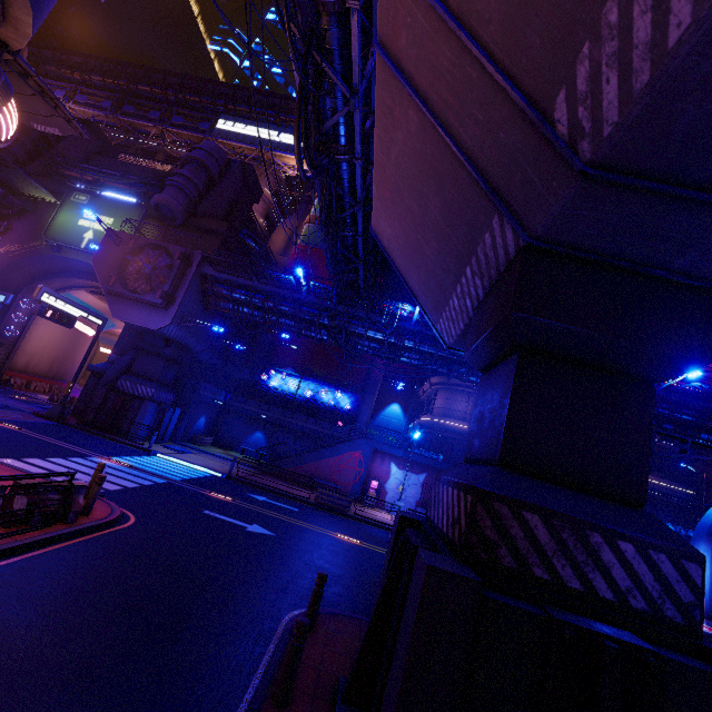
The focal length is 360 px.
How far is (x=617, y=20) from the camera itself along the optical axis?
10.4 feet

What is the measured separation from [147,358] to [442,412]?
26.3 meters

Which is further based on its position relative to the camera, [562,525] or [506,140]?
[506,140]

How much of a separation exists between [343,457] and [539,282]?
24.3 metres

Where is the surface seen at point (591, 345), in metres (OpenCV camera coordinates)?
(3.58, -0.16, 5.42)

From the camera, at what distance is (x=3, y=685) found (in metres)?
4.29

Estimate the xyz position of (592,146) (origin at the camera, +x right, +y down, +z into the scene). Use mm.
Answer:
(2598, -2304, 3912)

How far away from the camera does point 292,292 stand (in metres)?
24.2

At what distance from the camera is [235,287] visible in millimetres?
25094

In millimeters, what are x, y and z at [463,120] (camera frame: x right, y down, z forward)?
(1677, -3676, 5562)

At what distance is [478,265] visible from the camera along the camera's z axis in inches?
282

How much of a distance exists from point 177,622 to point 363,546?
10327mm

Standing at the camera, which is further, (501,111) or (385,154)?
(385,154)

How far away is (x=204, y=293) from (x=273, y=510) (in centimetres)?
1681

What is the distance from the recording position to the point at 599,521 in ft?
15.3

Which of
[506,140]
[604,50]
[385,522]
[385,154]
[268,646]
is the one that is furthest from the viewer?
[385,522]

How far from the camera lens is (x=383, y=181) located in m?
9.45

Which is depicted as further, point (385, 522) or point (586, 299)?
point (385, 522)

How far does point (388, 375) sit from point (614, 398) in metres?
43.7

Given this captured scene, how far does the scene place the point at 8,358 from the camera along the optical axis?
33.4 metres

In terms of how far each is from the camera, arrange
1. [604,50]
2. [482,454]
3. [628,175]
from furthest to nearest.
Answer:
[482,454] > [628,175] > [604,50]

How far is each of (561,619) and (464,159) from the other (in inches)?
254

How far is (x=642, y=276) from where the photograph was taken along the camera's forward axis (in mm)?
5492
